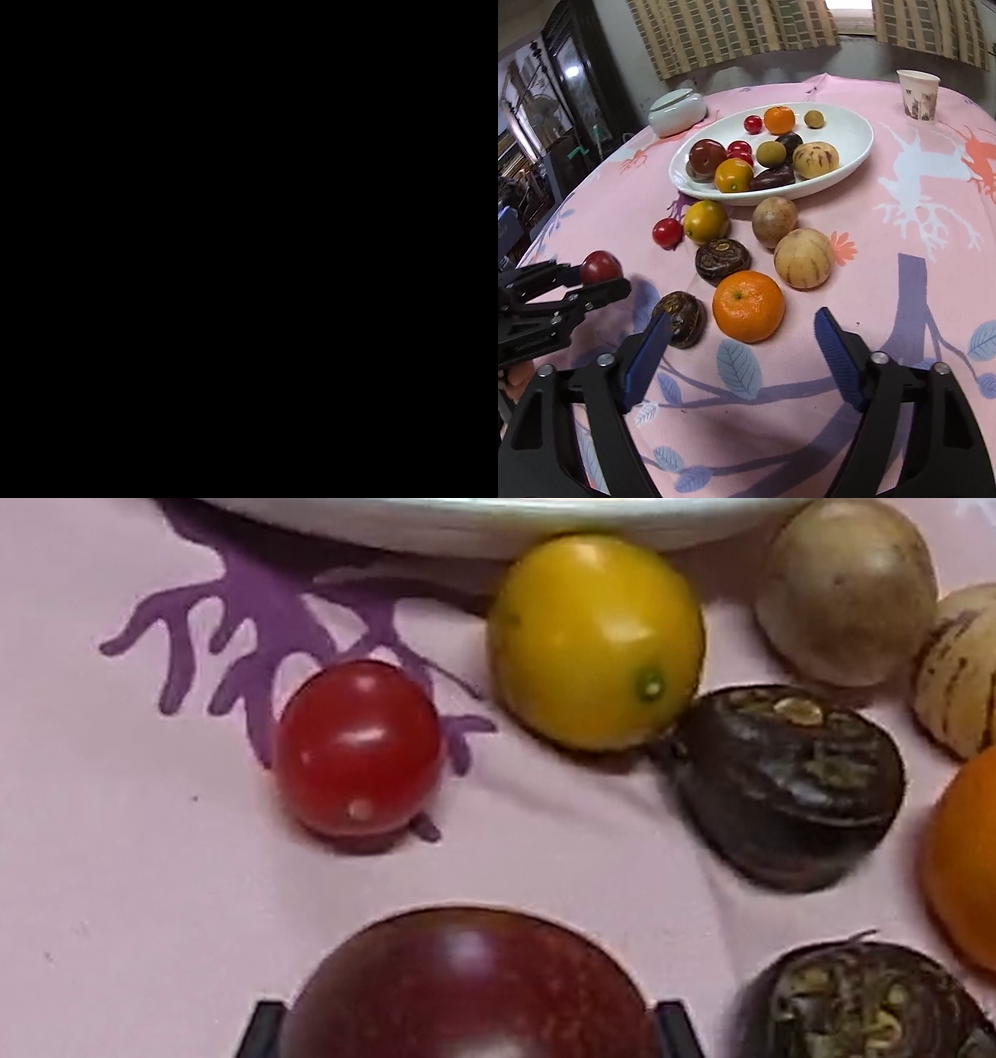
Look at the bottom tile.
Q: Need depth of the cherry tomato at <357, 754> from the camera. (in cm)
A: 16.4 centimetres
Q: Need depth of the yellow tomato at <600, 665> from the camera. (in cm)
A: 17.2 centimetres
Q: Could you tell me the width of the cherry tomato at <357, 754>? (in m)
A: 0.028 metres
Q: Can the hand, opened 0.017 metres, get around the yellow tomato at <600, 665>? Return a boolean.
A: false
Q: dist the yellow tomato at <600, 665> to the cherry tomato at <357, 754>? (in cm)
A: 4.2 centimetres
